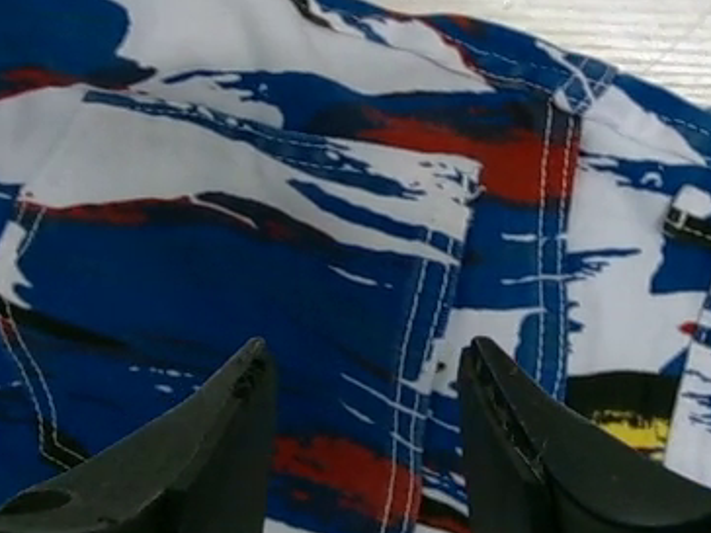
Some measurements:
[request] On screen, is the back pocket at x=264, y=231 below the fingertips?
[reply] No.
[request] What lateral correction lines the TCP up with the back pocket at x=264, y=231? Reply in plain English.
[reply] Relative to the jaws, the side-to-side position of the back pocket at x=264, y=231 is 27 millimeters to the left.
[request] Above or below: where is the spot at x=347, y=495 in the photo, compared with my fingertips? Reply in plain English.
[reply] In the photo, the spot at x=347, y=495 is below the fingertips.
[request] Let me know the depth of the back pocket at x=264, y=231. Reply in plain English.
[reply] The back pocket at x=264, y=231 has a depth from the camera of 236 millimeters.
